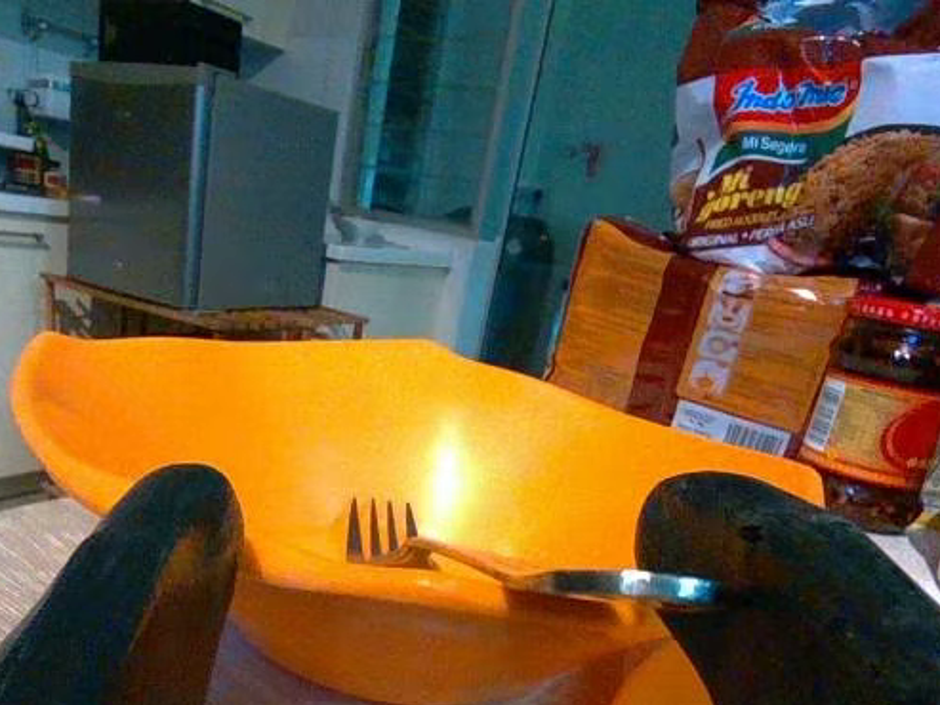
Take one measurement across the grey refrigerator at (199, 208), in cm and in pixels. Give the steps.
Physical size ≈ 44.2 cm
Endpoints: (195, 307), (206, 67)
Size in the image = sqrt((206 - 195)^2 + (307 - 67)^2) = 240 px
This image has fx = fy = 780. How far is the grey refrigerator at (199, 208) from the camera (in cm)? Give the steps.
Depth = focal length * physical size / size in the image = 780 * 44.2 / 240 = 143.7 cm
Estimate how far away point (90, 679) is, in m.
0.060
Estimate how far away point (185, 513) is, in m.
0.086
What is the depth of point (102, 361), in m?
0.213
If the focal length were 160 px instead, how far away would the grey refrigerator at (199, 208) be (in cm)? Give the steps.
Depth = focal length * physical size / size in the image = 160 * 44.2 / 240 = 29.5 cm
